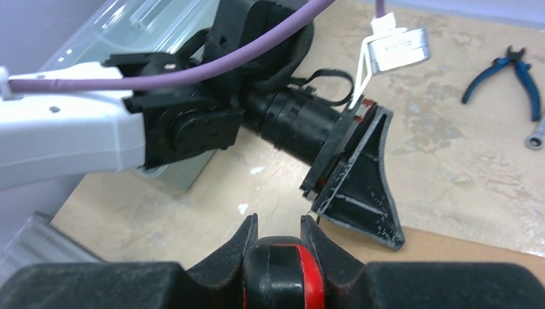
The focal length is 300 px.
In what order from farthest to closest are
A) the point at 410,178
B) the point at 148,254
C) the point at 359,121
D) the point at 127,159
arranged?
the point at 148,254
the point at 410,178
the point at 359,121
the point at 127,159

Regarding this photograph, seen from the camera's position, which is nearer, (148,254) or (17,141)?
(17,141)

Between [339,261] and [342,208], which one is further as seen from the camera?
[342,208]

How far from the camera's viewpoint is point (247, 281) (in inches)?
3.39

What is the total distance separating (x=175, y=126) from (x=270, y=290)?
15.9 cm

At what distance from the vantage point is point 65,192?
2.083 ft

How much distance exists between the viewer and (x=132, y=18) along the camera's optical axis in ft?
1.47

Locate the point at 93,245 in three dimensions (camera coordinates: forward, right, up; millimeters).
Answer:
(537, -316, -161)

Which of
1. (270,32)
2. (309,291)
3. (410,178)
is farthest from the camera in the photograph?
(410,178)

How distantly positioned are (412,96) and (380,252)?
1.199 feet

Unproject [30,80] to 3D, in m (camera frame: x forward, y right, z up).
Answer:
(0.176, -0.137, 0.042)

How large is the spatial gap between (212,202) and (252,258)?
0.45m

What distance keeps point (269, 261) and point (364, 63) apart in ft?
0.64

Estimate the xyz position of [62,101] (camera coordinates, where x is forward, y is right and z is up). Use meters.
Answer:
(0.180, -0.122, 0.031)

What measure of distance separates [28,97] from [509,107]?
2.009 ft

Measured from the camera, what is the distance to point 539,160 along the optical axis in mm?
434

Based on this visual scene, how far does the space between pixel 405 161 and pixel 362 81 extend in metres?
0.29

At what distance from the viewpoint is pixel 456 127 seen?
48.6cm

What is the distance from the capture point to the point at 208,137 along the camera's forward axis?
23.6 cm

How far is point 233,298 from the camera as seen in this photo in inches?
2.74

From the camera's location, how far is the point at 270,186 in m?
0.51

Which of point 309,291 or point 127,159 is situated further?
point 127,159

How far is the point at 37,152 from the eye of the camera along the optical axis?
17.6cm
